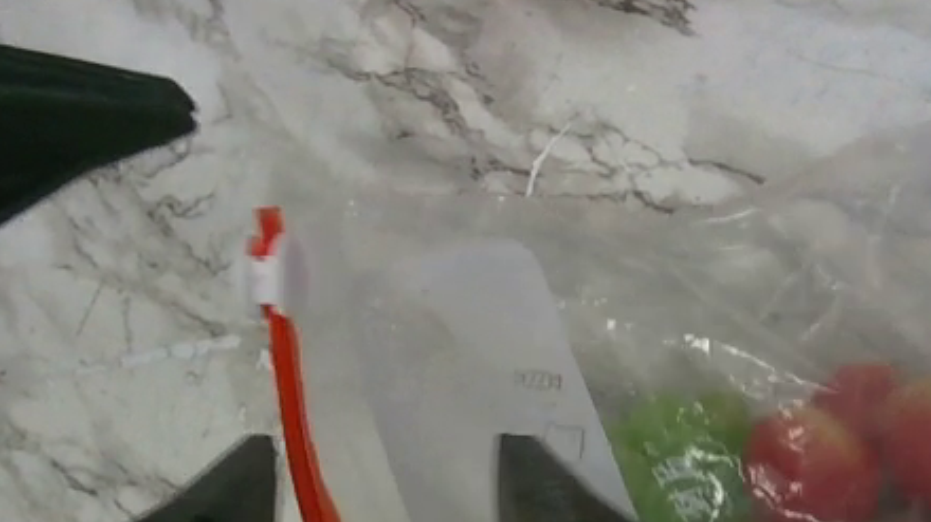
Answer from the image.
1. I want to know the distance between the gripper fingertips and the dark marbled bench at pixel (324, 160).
Not in frame
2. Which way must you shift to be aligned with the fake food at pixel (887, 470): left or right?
Right
